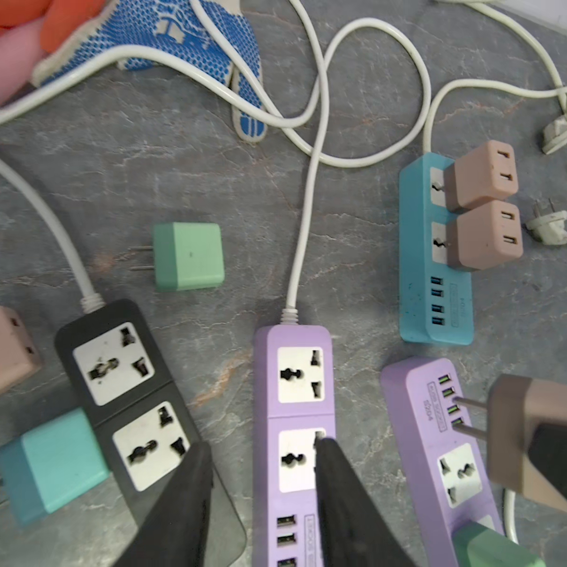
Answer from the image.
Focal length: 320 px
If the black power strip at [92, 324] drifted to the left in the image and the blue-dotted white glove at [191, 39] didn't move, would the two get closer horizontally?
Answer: No.
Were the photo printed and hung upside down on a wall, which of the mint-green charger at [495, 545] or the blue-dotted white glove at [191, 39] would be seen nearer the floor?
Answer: The blue-dotted white glove.
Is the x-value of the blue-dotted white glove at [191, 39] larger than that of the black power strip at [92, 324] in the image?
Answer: Yes.
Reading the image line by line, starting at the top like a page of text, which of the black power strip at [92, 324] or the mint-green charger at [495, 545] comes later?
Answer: The mint-green charger.
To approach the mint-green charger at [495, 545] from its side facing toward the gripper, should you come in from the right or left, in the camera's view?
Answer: Left.
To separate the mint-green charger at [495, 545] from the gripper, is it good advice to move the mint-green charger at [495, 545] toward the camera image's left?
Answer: No.
